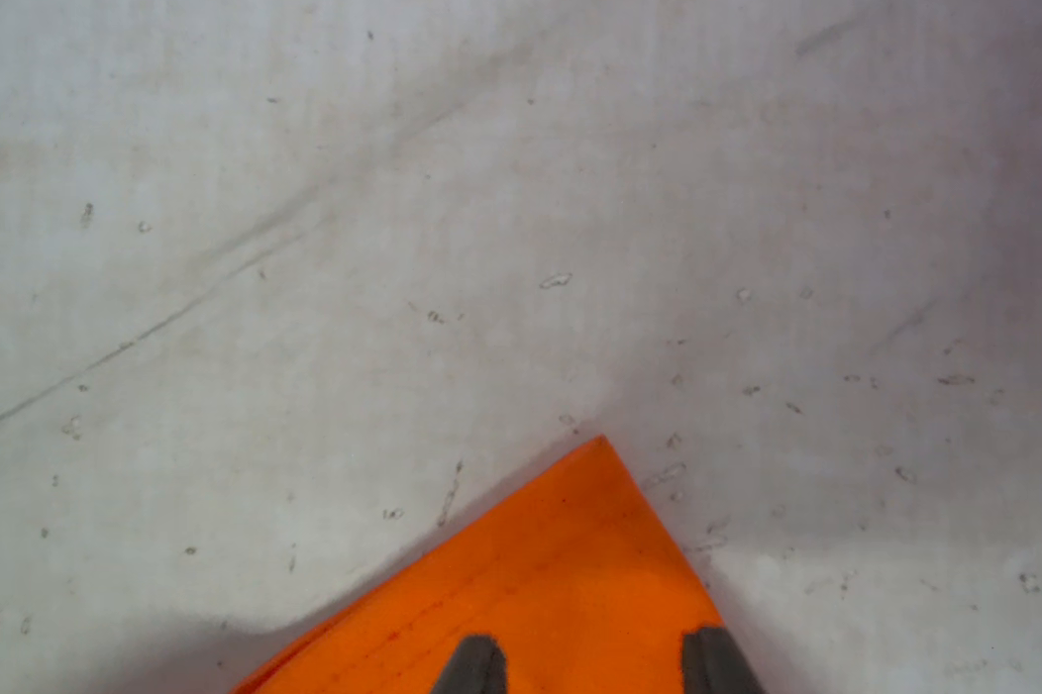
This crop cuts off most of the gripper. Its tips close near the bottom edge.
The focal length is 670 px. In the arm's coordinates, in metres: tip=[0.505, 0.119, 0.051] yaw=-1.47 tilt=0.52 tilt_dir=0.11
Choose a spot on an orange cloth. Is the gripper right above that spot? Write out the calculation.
Orange cloth: at (565, 576)
Spot straight below the gripper: (595, 596)
Error right in the image ≈ -0.006 m
Error up in the image ≈ 0.004 m
Image right, in the arm's axes = (cos(yaw), sin(yaw)) = (cos(-1.47), sin(-1.47)) = (0.101, -0.995)
Image up, in the arm's axes = (-sin(yaw), cos(yaw)) = (0.995, 0.101)
Move = error right × image right + error up × image up = -0.006 × (0.101, -0.995) + 0.004 × (0.995, 0.101) = (0.003, 0.006) m
Target = tip + move = (0.505, 0.119) + (0.003, 0.006) = (0.508, 0.125) m
Length of the move = √(0.003² + 0.006²) = 0.007 m
Lined up (within 0.02 m)? 0.007 < 0.02, so yes
